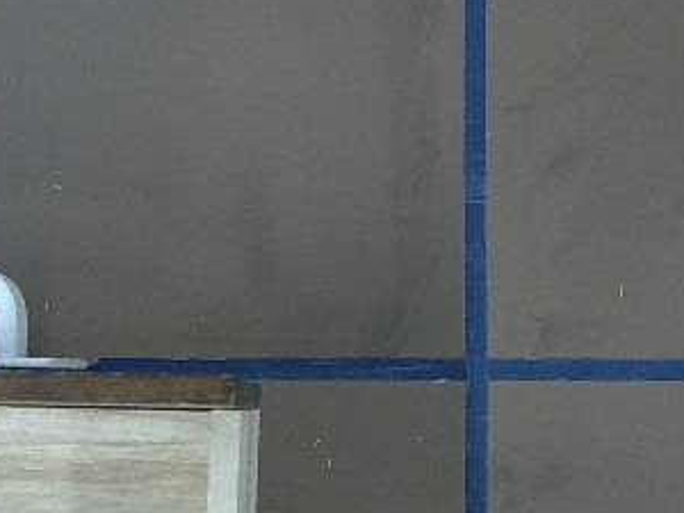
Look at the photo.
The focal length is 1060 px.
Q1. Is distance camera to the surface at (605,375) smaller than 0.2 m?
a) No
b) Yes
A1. a)

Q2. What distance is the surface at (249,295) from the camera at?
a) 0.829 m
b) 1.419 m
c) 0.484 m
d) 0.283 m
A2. c)

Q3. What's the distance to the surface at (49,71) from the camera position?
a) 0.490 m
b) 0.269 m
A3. a)

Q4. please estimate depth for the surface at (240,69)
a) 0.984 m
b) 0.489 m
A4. b)

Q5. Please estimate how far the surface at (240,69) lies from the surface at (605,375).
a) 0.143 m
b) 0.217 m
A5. b)

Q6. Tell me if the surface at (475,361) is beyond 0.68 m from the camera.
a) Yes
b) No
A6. b)

